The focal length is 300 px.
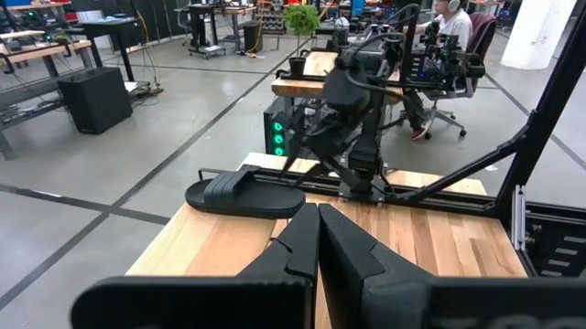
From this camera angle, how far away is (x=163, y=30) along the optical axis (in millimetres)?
5797

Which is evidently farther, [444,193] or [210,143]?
[210,143]

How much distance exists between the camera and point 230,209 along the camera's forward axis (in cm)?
57.2

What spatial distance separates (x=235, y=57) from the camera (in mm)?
6034

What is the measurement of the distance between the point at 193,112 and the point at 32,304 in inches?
102.81

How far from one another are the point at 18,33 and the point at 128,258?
9.170 feet

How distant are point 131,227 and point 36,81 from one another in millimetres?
2275

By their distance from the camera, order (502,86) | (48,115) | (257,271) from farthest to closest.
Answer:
(502,86) → (48,115) → (257,271)

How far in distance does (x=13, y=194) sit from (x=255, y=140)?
2027 mm

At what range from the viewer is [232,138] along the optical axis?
3.135 m

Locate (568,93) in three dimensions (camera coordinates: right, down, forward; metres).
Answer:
(0.560, -0.151, 0.601)

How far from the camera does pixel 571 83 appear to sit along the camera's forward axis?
1.937 feet

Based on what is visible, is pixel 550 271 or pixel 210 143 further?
pixel 210 143

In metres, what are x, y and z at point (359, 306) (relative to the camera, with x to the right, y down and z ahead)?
(0.014, 0.029, 0.062)

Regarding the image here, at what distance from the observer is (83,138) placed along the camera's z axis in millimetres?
3105

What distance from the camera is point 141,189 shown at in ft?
7.759

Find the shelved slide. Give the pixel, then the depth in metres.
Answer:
[244, 194], 0.586 metres

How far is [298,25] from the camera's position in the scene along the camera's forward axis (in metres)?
1.912
